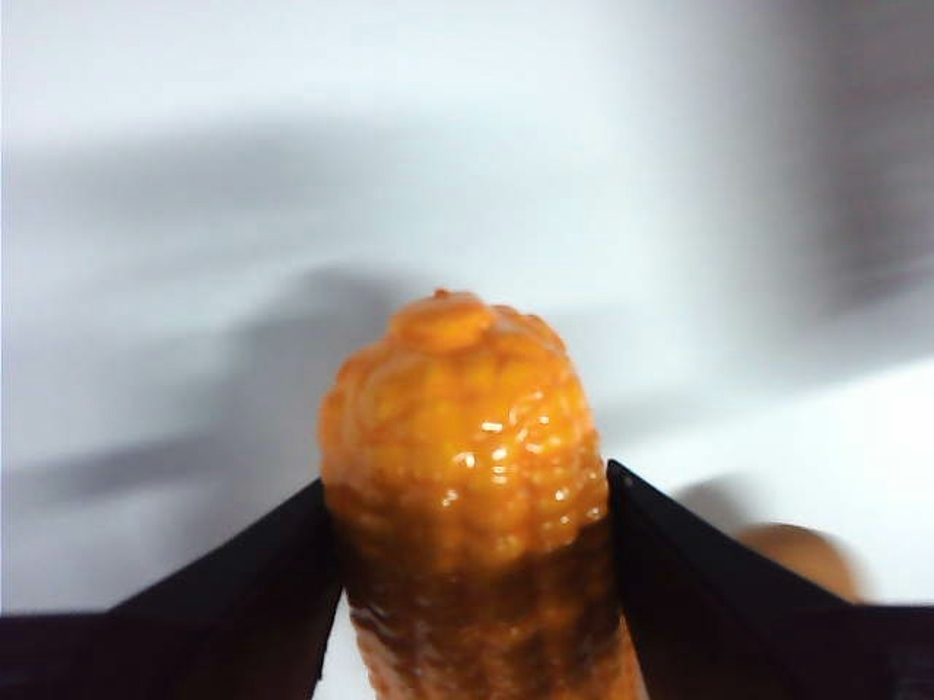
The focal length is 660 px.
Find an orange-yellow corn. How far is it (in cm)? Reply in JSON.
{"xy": [460, 439], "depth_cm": 9.3}
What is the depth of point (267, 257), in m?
0.183
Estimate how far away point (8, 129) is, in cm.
17.1
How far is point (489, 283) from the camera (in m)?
0.197
